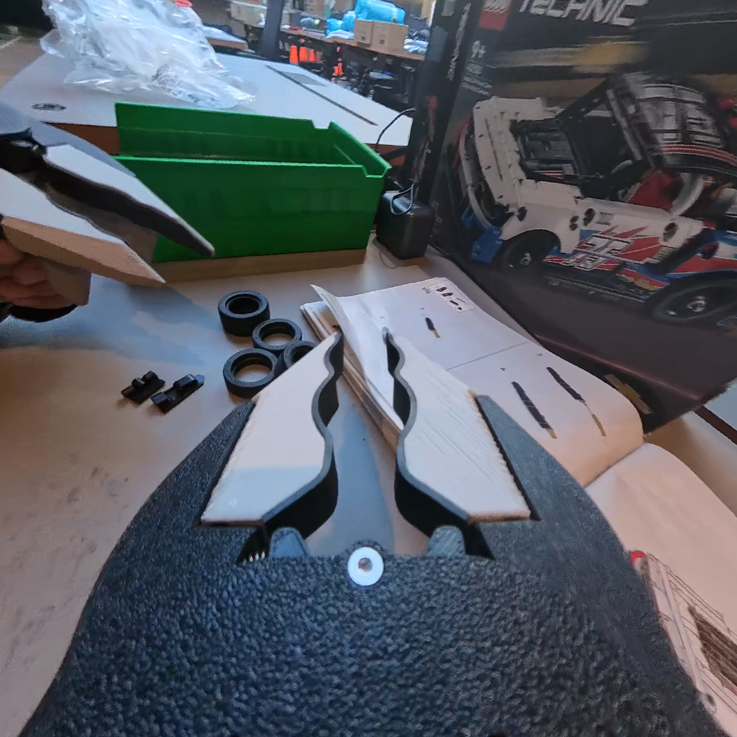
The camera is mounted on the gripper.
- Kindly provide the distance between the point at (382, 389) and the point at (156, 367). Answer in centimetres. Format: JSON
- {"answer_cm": 18.1}
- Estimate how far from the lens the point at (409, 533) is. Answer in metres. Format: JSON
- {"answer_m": 0.191}
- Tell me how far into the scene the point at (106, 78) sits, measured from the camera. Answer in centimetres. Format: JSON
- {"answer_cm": 48.7}
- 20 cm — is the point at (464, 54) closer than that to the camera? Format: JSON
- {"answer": false}
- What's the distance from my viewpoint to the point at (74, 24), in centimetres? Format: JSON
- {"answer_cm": 45.2}
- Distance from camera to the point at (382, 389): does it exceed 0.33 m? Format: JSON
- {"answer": false}
